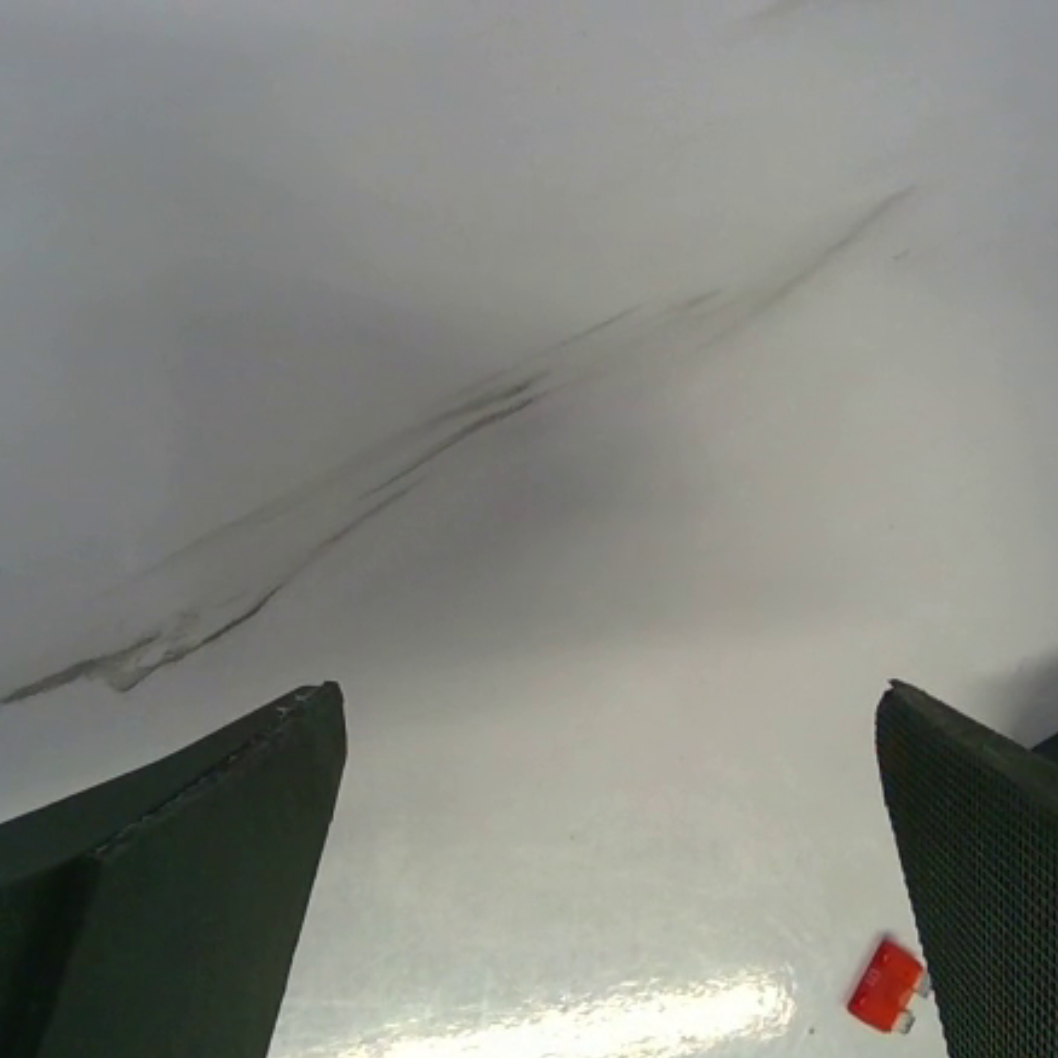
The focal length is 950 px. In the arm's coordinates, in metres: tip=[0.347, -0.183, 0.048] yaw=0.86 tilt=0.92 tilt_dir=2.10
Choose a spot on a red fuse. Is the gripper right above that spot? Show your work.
Red fuse: at (894, 977)
Where the gripper would land: (499, 670)
Error right in the picture ~ 0.094 m
Error up in the picture ~ -0.077 m
Picture right, in the arm's axes = (cos(yaw), sin(yaw)) = (cos(0.86), sin(0.86)) = (0.652, 0.758)
Picture up, in the arm's axes = (-sin(yaw), cos(yaw)) = (-0.758, 0.652)
Move = error right * picture right + error up * picture up = 0.094 * (0.652, 0.758) + (-0.077) * (-0.758, 0.652) = (0.120, 0.021) m
Target = tip + move = (0.347, -0.183) + (0.120, 0.021) = (0.467, -0.162) m
Length of the move = sqrt(0.120**2 + 0.021**2) = 0.122 m
Lined up (within 0.02 m)? 0.122 >= 0.02, so no
